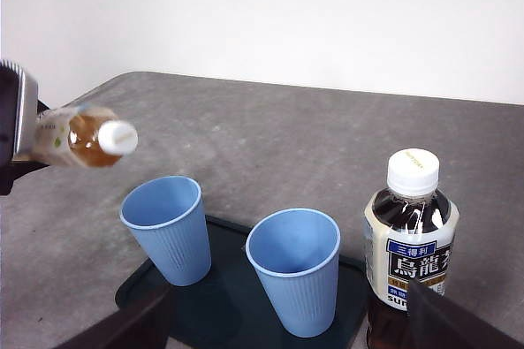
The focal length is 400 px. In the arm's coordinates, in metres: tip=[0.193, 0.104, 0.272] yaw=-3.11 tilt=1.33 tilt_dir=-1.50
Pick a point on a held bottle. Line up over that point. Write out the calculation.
Held bottle: pixel (75, 137)
Where the gripper would land: below the image
Gap right in the image ≈ -0.151 m
Gap up in the image ≈ 0.166 m
Image right, in the arm's axes = (cos(yaw), sin(yaw)) = (cos(-3.11), sin(-3.11)) = (-1.000, -0.032)
Image up, in the arm's axes = (-sin(yaw), cos(yaw)) = (0.032, -1.000)
Move = gap right · image right + gap up · image up = -0.151 · (-1.000, -0.032) + 0.166 · (0.032, -1.000) = (0.156, -0.161) m
Goal = tip + move = (0.193, 0.104) + (0.156, -0.161) = (0.349, -0.057) m
Distance to move = √(0.156² + (-0.161)²) = 0.224 m
Lined up to begin with (within 0.02 m)? 0.224 ≥ 0.02, so no
